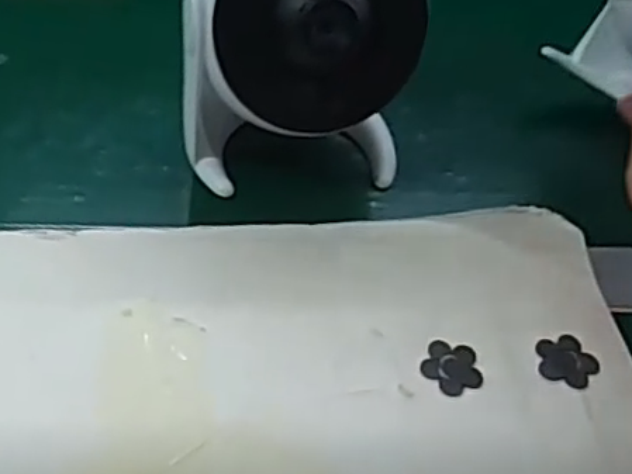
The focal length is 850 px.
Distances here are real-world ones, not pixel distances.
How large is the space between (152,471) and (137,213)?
14.7 cm

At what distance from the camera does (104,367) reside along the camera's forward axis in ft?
1.15

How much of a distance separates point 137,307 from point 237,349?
49 mm

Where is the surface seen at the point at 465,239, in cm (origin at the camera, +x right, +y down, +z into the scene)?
(7.1, 0.1, 42.3)

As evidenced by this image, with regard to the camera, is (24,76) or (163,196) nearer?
(163,196)

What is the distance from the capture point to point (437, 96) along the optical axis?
537 millimetres

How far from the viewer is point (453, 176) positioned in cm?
48.1

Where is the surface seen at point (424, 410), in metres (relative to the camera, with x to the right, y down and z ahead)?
(0.044, 0.072, 0.365)

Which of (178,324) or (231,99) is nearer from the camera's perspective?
(178,324)

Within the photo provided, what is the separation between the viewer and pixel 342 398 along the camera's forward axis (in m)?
0.36

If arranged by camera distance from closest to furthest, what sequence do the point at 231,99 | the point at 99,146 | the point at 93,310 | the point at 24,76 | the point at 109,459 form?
the point at 109,459
the point at 93,310
the point at 231,99
the point at 99,146
the point at 24,76

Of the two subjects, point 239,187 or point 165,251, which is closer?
point 165,251

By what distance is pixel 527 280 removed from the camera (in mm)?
417

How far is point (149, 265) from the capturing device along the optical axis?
39.2 cm

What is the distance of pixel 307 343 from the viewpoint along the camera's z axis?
0.38 meters

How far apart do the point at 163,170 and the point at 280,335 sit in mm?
123

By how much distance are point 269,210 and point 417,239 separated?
0.08m

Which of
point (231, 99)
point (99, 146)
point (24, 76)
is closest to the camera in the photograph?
point (231, 99)

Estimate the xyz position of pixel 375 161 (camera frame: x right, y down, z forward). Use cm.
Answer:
(3.1, -4.1, 46.9)

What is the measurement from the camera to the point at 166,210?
1.409 ft

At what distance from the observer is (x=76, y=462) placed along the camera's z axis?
0.32 metres

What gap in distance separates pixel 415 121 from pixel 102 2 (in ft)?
1.25

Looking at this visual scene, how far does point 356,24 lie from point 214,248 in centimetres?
12.5
